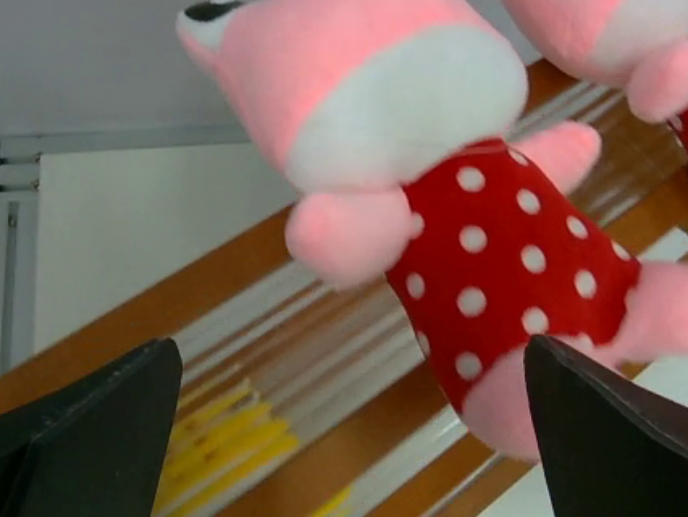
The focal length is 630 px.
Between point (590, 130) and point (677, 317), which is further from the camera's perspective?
point (590, 130)

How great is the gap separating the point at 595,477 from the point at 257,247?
177 millimetres

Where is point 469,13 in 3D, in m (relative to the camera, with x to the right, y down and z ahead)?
(0.041, -0.081, 0.209)

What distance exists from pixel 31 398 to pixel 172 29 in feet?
1.225

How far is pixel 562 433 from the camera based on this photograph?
0.398ft

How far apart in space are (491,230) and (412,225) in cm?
2.5

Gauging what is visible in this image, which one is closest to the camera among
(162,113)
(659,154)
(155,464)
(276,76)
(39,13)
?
(155,464)

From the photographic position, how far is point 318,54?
0.622 feet

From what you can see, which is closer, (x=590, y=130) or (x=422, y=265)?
(x=422, y=265)

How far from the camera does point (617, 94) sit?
12.26 inches

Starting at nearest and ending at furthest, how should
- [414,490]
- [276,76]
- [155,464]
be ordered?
1. [155,464]
2. [276,76]
3. [414,490]

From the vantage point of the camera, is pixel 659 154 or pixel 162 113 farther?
pixel 162 113

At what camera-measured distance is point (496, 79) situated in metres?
0.212

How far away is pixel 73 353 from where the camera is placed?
0.232 meters

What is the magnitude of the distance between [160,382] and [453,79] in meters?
0.128

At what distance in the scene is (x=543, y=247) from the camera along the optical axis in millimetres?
197

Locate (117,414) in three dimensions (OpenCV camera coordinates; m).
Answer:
(-0.040, 0.028, 0.110)

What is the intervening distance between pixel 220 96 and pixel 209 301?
1.271 ft

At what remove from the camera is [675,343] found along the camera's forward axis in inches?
7.85

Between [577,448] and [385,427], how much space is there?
0.128 meters

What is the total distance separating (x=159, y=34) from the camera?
514mm

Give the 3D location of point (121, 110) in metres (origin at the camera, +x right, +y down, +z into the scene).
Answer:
(-0.208, -0.138, 0.593)

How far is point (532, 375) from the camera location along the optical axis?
5.62 inches
